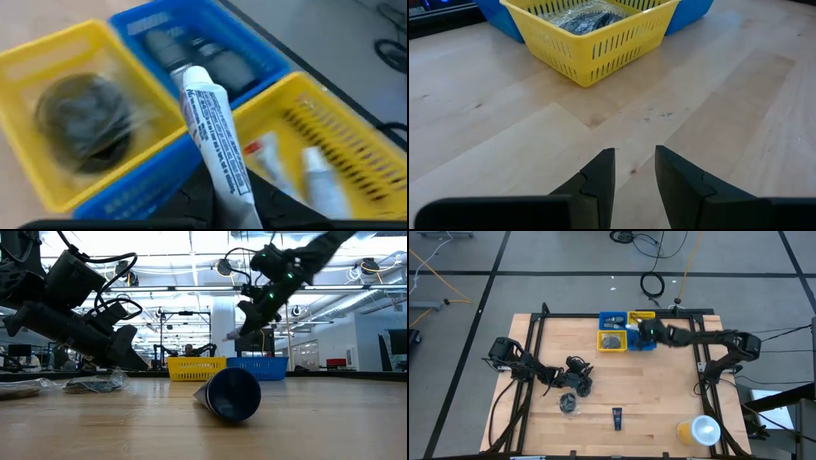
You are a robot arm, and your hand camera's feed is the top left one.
Question: How much jaw opening does the yellow bin at pixel x=14, y=107 require in cm? Number only.
Answer: 11.3

Question: I want to know how far the blue bin at pixel x=192, y=48 is from the camera. In cm, please. Number only.
Answer: 27.5

Question: Which would the camera see as farther away: the white mini tube at pixel x=211, y=132 or the yellow bin at pixel x=14, y=107?
Answer: yellow bin

